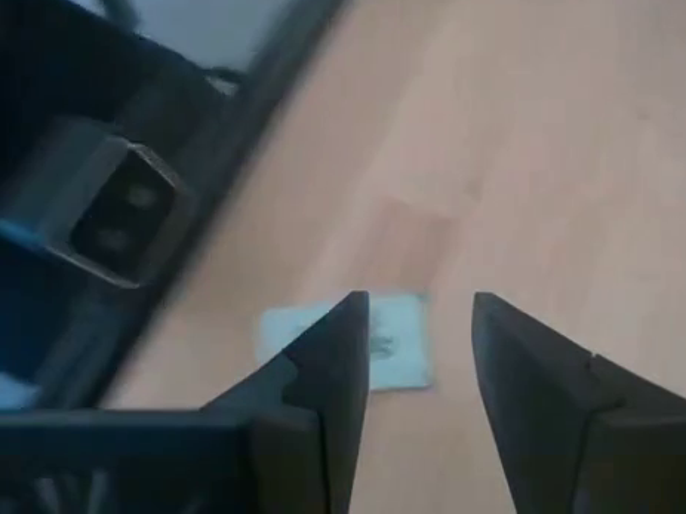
wrist-cam end effector alignment to the sachet near [402, 342] = 0 cm left; 4 cm down.
the sachet near [402, 342] offset from the jaw tips along pointing direction = 5 cm.
